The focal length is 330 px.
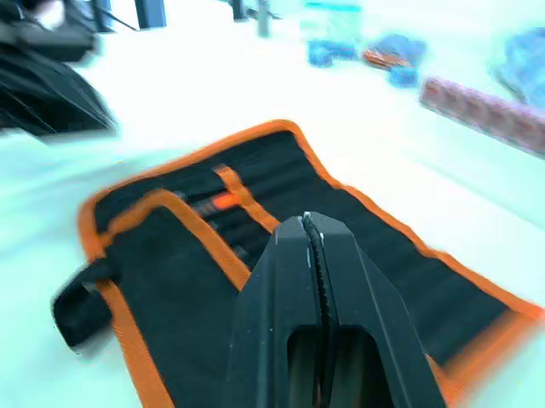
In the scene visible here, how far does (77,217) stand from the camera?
0.204 meters

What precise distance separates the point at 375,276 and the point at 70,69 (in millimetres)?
163

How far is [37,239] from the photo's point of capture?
0.642 ft

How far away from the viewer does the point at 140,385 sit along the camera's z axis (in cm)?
13.0

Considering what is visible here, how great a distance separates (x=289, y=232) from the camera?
79mm

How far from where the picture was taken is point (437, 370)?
130 millimetres

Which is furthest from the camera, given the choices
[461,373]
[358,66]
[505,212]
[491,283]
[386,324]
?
[358,66]

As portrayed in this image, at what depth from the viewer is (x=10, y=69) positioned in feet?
0.469

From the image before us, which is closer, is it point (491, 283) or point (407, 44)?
point (491, 283)

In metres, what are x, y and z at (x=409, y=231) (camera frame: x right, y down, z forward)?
(0.083, 0.019, 0.198)

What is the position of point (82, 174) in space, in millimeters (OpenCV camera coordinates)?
(-145, -20, 249)

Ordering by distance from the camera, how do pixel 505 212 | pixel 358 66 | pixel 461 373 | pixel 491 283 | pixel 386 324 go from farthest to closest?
pixel 358 66, pixel 505 212, pixel 491 283, pixel 461 373, pixel 386 324

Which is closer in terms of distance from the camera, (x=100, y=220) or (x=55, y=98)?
(x=55, y=98)

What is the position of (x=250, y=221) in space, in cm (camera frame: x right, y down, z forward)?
(-1.3, 1.3, 20.2)

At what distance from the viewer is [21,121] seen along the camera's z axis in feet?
0.491

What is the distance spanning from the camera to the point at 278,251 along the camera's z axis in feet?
0.235

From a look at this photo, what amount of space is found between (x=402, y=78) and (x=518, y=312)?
334 millimetres

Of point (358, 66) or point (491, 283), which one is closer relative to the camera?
point (491, 283)

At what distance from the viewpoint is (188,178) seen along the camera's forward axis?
0.230 meters

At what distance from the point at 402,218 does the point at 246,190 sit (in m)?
0.104

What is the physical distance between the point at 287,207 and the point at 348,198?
0.142 ft

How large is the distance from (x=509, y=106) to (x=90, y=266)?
362 millimetres

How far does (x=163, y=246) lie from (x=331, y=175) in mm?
129
